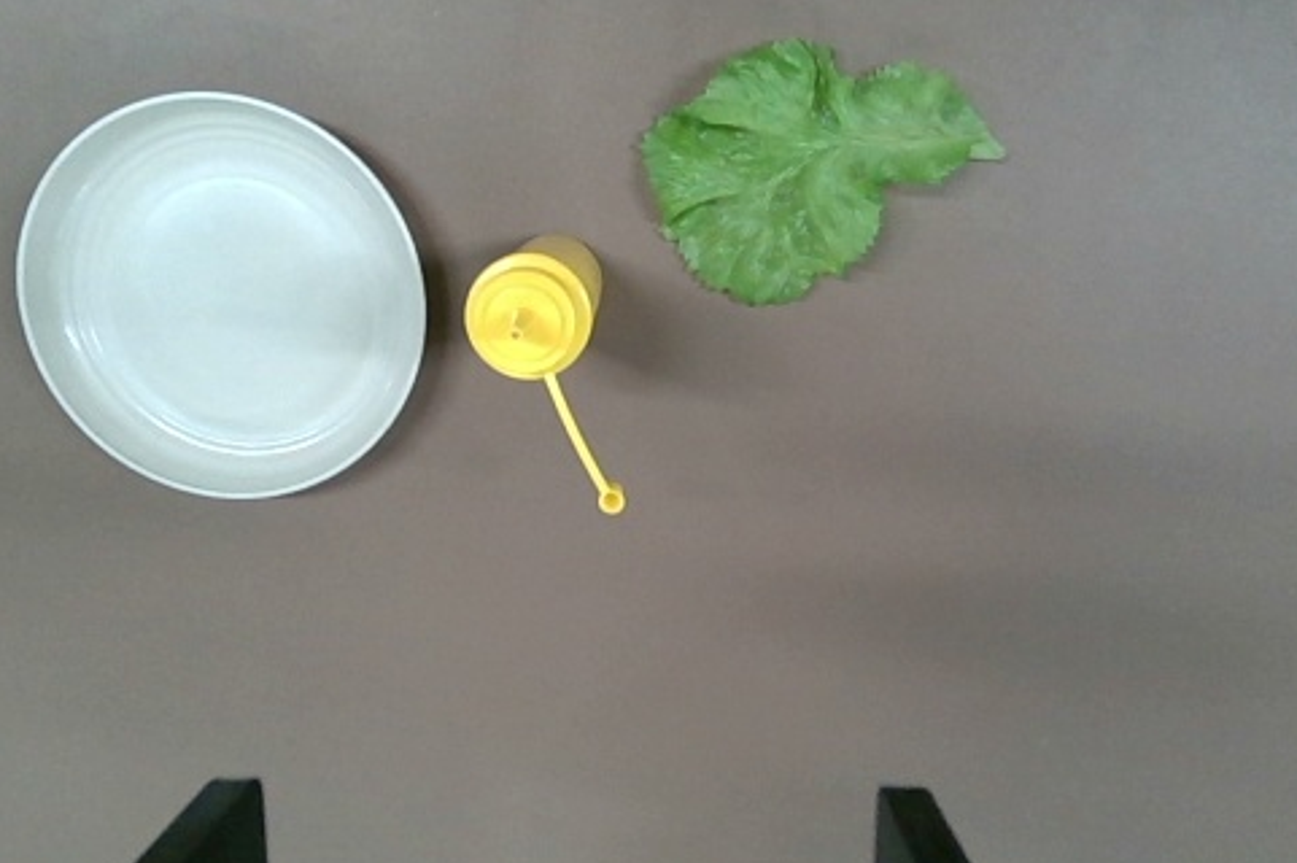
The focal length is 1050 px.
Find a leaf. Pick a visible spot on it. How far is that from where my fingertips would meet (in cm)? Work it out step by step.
Where the fingertips would meet: at (579, 810), depth ≈ 16.4 cm
Leaf: at (777, 168), depth ≈ 50.5 cm
Forward = object depth - fingertip depth = 50.5 - 16.4 = 34.1 cm
Right of the fingertips ≈ 7.3 cm
Down from the fingertips ≈ -18.7 cm
Straight-line distance = √(forward² + right² + down²) = √(34.1² + 7.3² + (-18.7)²) = 39.6 cm
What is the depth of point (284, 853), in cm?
60.9
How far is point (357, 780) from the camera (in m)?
0.597
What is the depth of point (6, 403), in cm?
54.1
